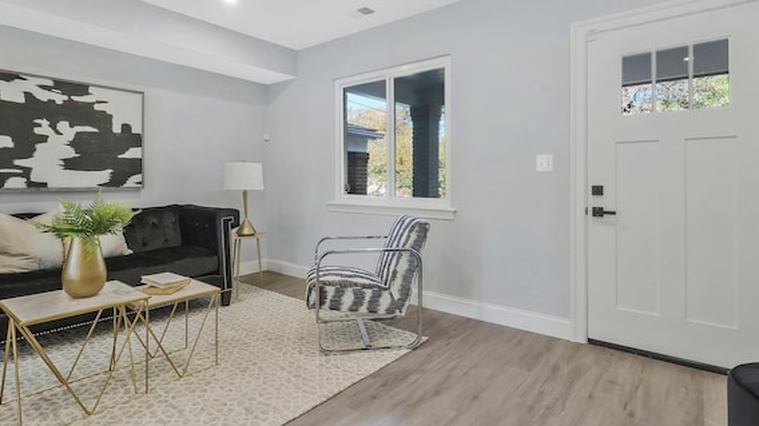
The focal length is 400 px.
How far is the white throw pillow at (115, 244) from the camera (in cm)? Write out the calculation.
Edge pixels: (102, 255), (132, 249)
Physical span ≈ 24.4 cm
Apparent span = √((132 - 102)² + (255 - 249)²) = 31 px
Distance from the camera = focal length × physical span / apparent span = 400 × 24.4 / 31 = 314.8 cm
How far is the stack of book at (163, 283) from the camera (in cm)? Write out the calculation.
Edge pixels: (140, 281), (190, 280)
Physical span ≈ 29.4 cm
Apparent span = √((190 - 140)² + (281 - 280)²) = 50 px
Distance from the camera = focal length × physical span / apparent span = 400 × 29.4 / 50 = 235.2 cm
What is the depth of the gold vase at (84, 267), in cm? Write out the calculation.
Edge pixels: (83, 237), (83, 298)
Physical span ≈ 31.1 cm
Apparent span = 298 - 237 = 61 px
Distance from the camera = focal length × physical span / apparent span = 400 × 31.1 / 61 = 203.9 cm
